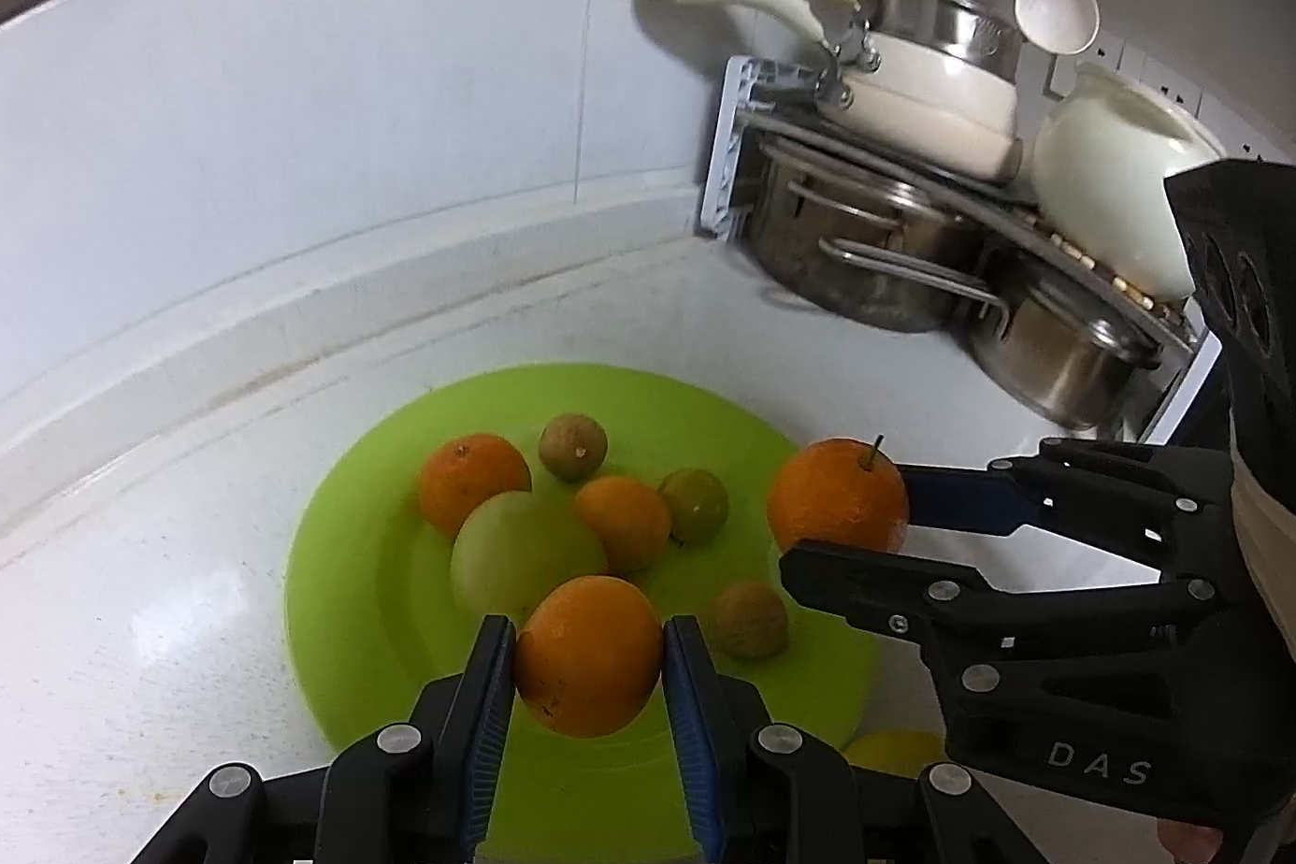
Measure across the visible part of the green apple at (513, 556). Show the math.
Actual size ≈ 4.4 cm
Edge pixels: (454, 594), (576, 518)
Size in pixels = √((576 − 454)² + (594 − 518)²) = 144 px
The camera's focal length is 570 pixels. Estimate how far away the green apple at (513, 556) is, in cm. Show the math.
Distance from the camera = focal length × actual size ÷ size in pixels = 570 × 4.4 ÷ 144 = 17.4 cm
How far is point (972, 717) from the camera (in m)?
0.073
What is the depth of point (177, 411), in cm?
25.4
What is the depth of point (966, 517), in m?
0.141
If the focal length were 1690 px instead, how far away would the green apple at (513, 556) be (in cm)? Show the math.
Distance from the camera = focal length × actual size ÷ size in pixels = 1690 × 4.4 ÷ 144 = 51.6 cm
